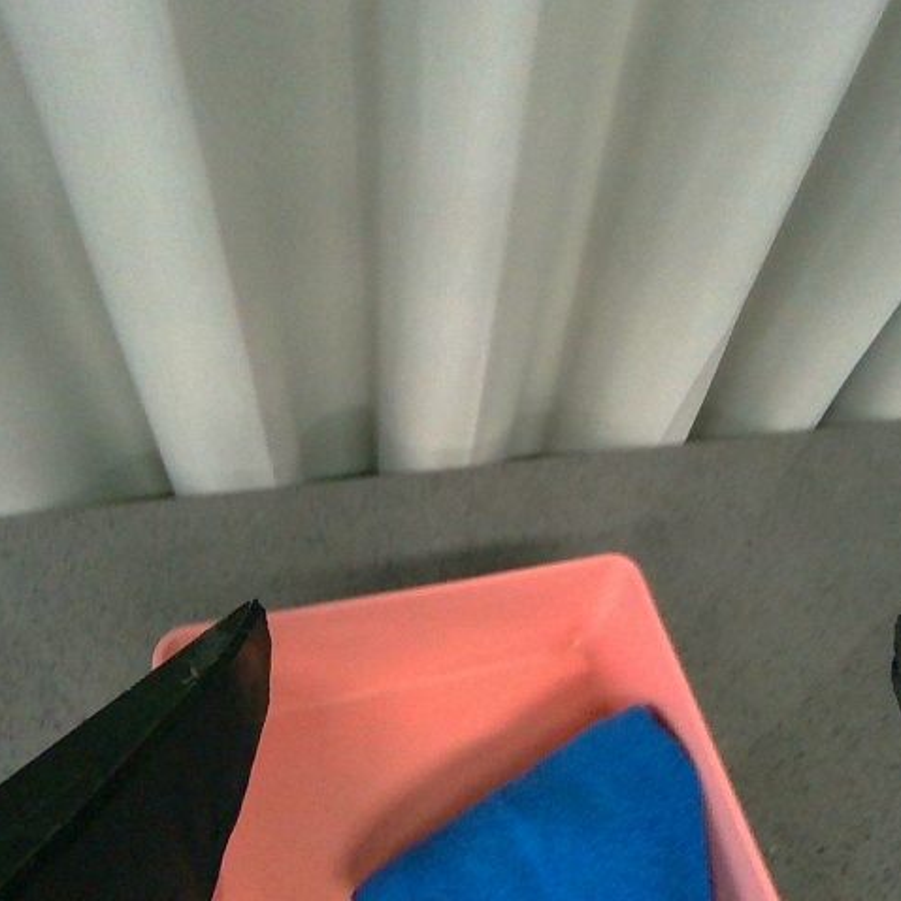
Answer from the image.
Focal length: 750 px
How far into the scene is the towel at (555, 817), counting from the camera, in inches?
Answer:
14.1 inches.
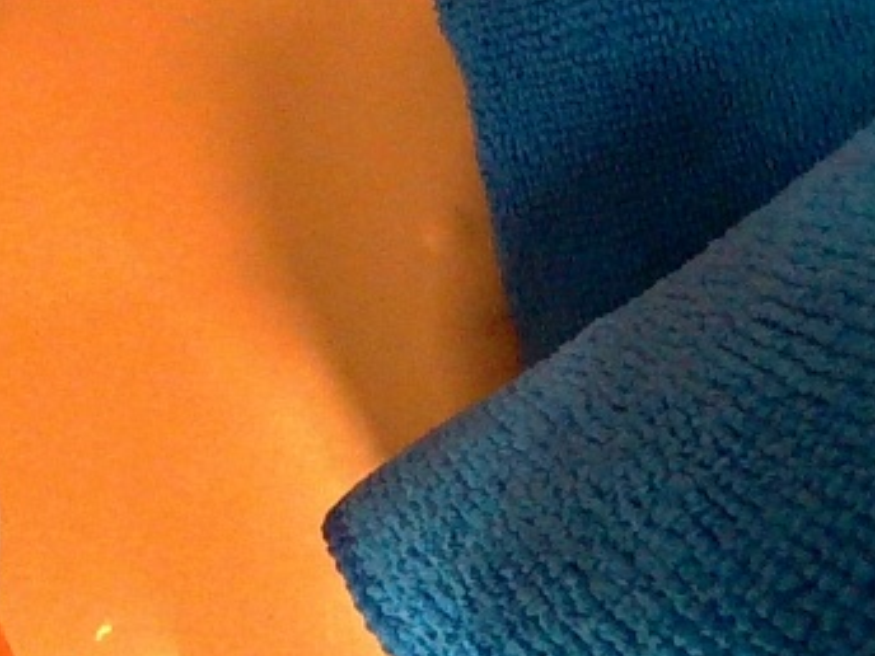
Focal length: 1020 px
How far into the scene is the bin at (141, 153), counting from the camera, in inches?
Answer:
7.4 inches.
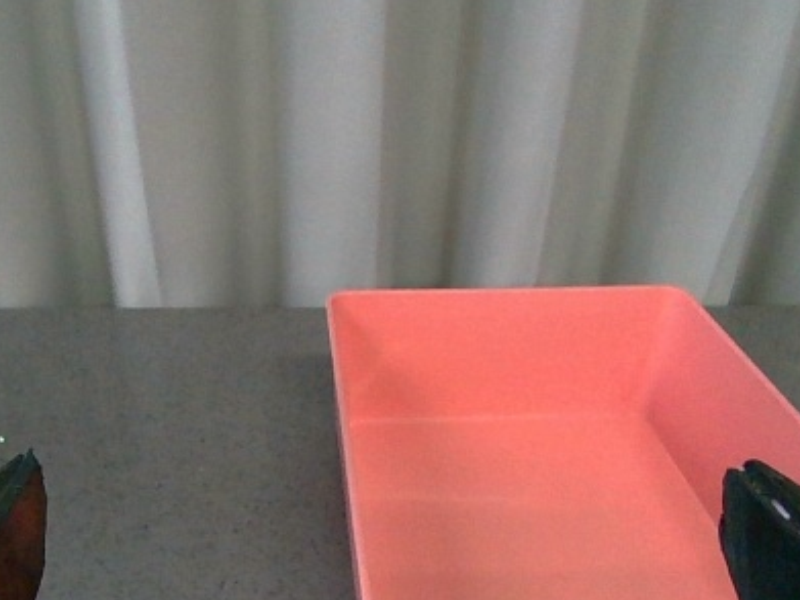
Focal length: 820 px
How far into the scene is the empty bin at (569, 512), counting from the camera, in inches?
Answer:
19.6 inches.
